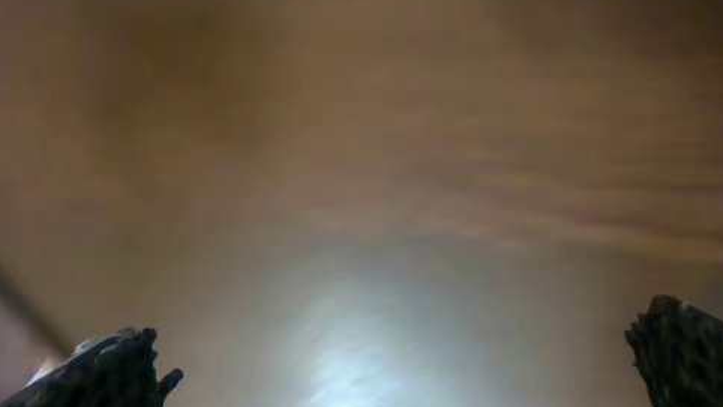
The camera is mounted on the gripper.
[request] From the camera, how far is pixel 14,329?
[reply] The z-distance from the camera to pixel 14,329 is 41.6 centimetres.
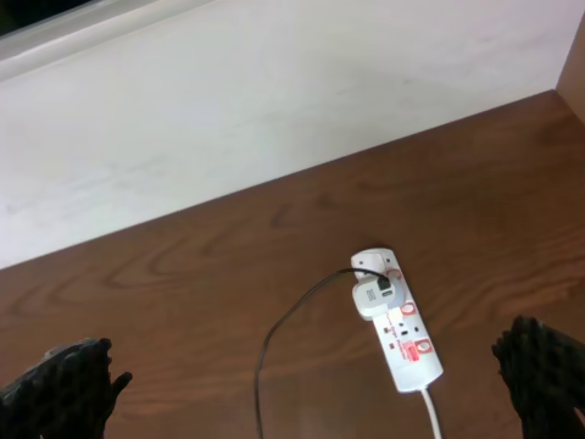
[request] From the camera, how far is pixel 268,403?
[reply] The z-distance from the camera to pixel 268,403 is 56.8 centimetres.
